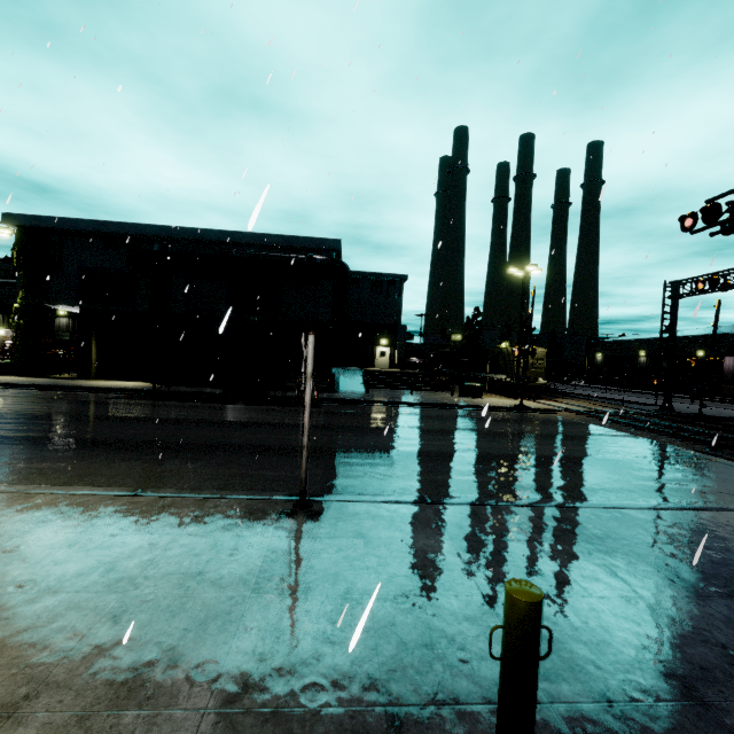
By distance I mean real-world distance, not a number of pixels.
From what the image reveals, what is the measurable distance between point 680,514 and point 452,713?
649 cm

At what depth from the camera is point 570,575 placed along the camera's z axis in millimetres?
4492

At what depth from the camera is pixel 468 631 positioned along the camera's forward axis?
345 cm

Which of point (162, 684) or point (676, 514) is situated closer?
point (162, 684)

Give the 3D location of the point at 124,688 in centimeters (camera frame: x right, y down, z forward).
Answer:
(-177, 235, 268)

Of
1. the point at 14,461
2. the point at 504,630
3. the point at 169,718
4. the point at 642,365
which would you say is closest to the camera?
the point at 504,630

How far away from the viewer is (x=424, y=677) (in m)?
2.92

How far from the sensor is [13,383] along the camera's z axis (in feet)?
67.6

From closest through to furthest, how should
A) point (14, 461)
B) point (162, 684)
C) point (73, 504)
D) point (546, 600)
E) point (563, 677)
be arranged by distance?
point (162, 684), point (563, 677), point (546, 600), point (73, 504), point (14, 461)

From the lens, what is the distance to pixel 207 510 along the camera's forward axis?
572cm

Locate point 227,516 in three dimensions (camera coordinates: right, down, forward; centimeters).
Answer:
(-211, 227, 556)

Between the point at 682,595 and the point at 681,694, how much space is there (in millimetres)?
1720

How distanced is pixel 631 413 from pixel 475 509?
22669 millimetres

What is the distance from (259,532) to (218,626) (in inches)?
70.5

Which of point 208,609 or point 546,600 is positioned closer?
point 208,609

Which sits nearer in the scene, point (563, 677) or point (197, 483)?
point (563, 677)

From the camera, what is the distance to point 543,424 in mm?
18031

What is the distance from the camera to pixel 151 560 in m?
4.32

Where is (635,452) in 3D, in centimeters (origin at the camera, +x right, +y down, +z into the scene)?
(948, 301, 1293)

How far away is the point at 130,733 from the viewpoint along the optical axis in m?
2.38

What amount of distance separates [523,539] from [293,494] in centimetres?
378

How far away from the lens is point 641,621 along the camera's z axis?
3730 millimetres

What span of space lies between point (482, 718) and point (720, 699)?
1974 mm
